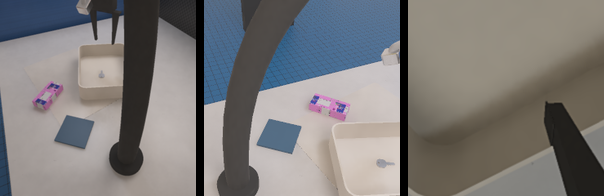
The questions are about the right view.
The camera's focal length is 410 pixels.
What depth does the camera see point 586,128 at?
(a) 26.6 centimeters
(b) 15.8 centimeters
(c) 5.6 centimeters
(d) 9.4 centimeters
a

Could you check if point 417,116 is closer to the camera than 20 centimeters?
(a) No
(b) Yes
a

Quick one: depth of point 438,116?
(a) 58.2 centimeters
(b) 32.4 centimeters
b

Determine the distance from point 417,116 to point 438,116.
1.7 centimeters

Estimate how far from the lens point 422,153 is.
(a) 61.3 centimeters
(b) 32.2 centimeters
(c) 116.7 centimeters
b

